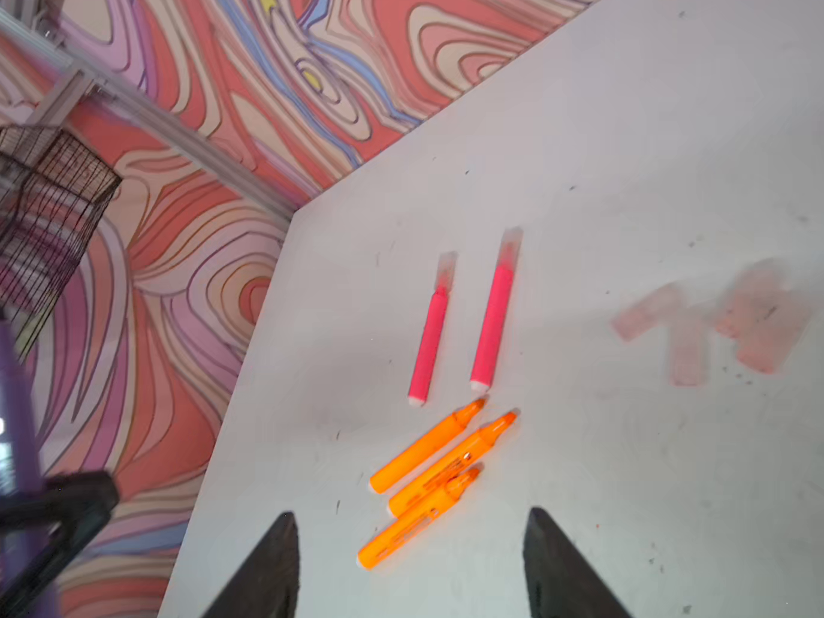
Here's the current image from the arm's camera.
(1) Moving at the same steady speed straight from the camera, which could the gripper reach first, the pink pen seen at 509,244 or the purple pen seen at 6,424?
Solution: the purple pen
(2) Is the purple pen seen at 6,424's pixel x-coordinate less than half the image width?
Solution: yes
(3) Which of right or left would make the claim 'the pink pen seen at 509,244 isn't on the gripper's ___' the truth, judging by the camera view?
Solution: left
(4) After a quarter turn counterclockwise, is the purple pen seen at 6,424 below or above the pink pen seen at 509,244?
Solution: below
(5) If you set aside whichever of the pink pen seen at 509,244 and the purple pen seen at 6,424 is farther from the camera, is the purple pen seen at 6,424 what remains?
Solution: yes
